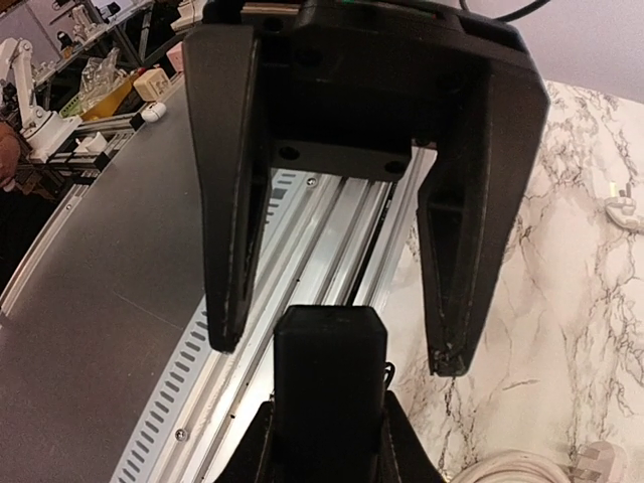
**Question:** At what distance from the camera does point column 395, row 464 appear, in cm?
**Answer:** 6.1cm

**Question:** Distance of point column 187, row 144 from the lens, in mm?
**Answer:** 498mm

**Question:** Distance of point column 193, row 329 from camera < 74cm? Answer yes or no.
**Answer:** yes

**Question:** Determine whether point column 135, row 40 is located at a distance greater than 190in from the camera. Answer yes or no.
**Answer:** no

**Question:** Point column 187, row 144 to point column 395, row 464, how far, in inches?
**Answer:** 20.5in

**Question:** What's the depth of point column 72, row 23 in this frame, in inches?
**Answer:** 82.6in

